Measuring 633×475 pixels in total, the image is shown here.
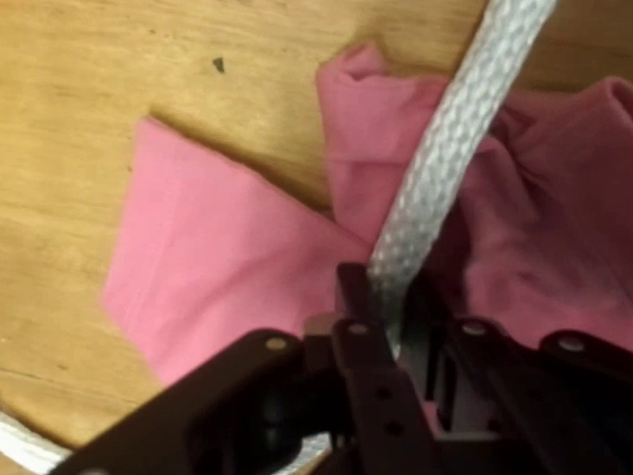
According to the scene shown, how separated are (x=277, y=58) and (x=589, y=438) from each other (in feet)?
0.405

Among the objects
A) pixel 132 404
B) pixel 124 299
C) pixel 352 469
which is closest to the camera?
pixel 352 469

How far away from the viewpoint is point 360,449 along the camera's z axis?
8.5cm

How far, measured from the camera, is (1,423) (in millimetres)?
247

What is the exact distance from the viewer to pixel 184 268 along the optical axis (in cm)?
19.7

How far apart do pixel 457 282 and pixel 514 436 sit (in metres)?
0.085

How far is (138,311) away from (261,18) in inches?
4.45

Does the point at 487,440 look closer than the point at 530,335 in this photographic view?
Yes

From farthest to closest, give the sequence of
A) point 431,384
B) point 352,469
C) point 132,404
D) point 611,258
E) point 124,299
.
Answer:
point 132,404 → point 124,299 → point 611,258 → point 431,384 → point 352,469

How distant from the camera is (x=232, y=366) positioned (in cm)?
11.2

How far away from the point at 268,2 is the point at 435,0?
0.045 m

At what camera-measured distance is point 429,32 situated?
158mm

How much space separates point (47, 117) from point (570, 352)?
0.166 m

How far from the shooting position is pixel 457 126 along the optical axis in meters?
0.150

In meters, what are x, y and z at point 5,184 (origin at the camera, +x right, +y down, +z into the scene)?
(-0.110, -0.019, 0.199)

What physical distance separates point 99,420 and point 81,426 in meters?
0.010

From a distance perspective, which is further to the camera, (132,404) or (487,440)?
(132,404)

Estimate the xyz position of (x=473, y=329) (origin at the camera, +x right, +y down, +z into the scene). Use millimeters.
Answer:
(34, 20, 130)

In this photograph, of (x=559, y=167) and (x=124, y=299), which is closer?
(x=559, y=167)

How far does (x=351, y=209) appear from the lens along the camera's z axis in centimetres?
17.6

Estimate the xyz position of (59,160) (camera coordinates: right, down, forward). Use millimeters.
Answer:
(-87, -26, 191)

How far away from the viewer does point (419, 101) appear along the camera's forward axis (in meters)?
0.159

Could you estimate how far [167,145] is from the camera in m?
0.181
